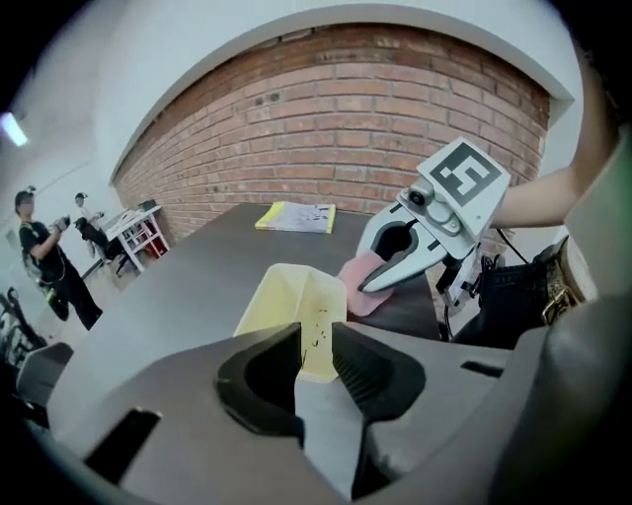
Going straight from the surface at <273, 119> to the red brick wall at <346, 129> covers 28 cm.
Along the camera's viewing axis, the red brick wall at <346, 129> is 42 cm out.
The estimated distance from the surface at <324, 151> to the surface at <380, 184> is 24 cm.
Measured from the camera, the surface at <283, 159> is 54 cm away.
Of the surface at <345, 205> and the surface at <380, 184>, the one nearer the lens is the surface at <380, 184>.
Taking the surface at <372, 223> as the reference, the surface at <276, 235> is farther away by 28 cm.
